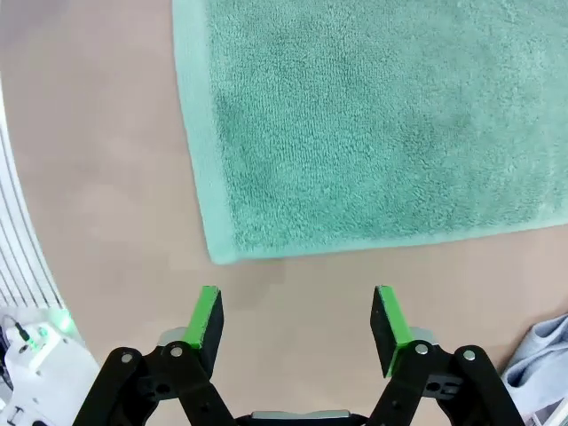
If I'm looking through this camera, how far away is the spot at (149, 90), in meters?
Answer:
approximately 0.165 m
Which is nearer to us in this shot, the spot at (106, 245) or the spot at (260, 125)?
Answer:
the spot at (260, 125)
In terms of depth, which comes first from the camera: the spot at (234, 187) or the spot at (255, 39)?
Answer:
the spot at (255, 39)
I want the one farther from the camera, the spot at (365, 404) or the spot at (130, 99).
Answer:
the spot at (365, 404)
